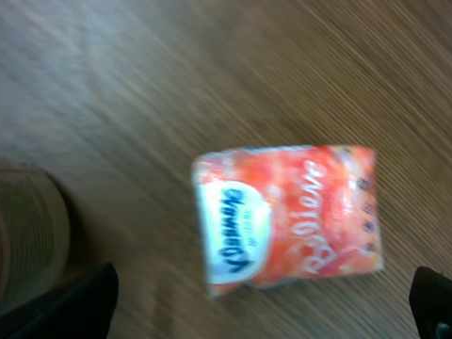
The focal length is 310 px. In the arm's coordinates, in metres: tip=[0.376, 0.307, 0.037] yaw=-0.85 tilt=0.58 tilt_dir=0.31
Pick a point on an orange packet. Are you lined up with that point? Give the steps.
Orange packet: at (285, 216)
Where the gripper would land: (252, 269)
Error right in the image ≈ 0.012 m
Error up in the image ≈ 0.019 m
Image right, in the arm's axes = (cos(yaw), sin(yaw)) = (cos(-0.85), sin(-0.85)) = (0.660, -0.751)
Image up, in the arm's axes = (-sin(yaw), cos(yaw)) = (0.751, 0.660)
Move = error right × image right + error up × image up = 0.012 × (0.660, -0.751) + 0.019 × (0.751, 0.660) = (0.022, 0.004) m
Goal = tip + move = (0.376, 0.307) + (0.022, 0.004) = (0.398, 0.311) m
Distance to move = √(0.022² + 0.004²) = 0.022 m
Lined up (within 0.02 m)? 0.022 ≥ 0.02, so no
